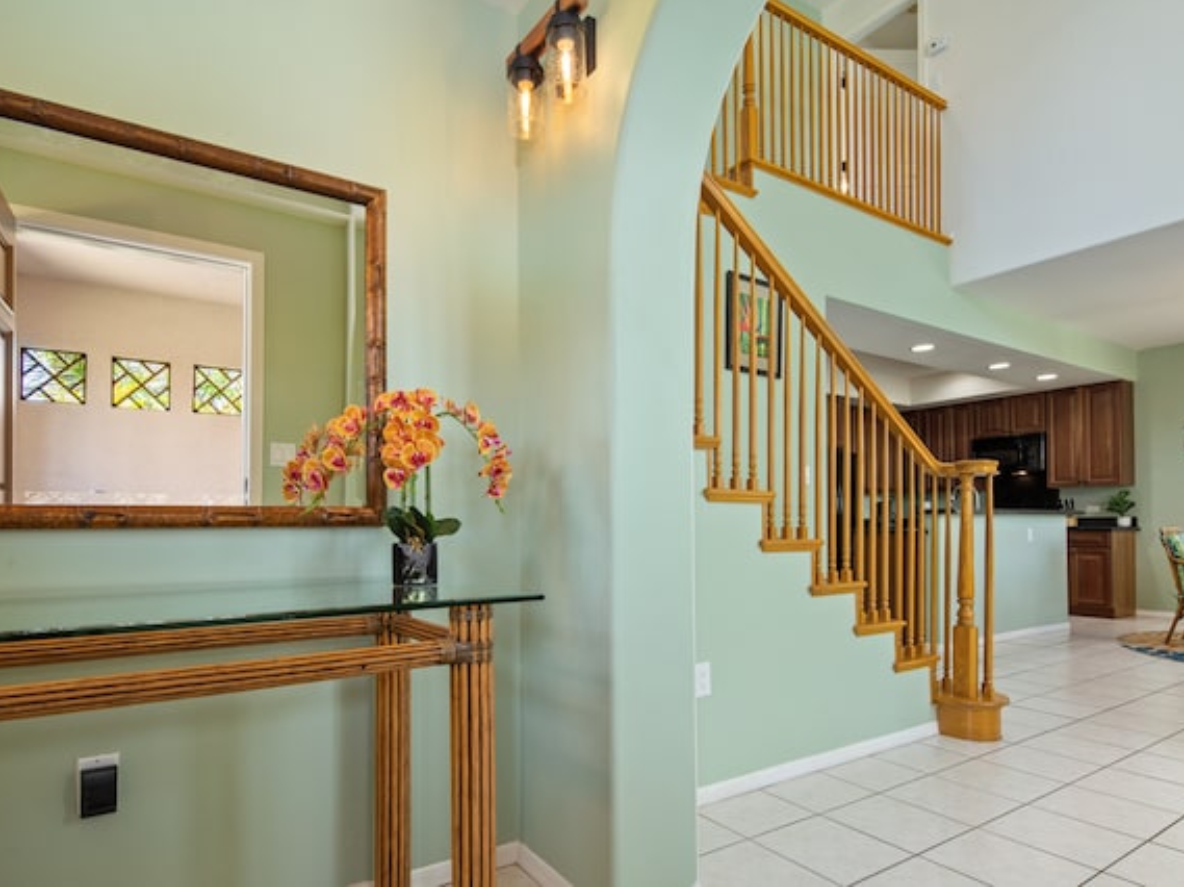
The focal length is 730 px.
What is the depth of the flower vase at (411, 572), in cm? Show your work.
Endpoints: (409, 543), (409, 604)
True span ~ 15.0 cm
Span in the image = 604 - 543 = 61 px
Distance = focal length * true span / span in the image = 730 * 15.0 / 61 = 179.5 cm
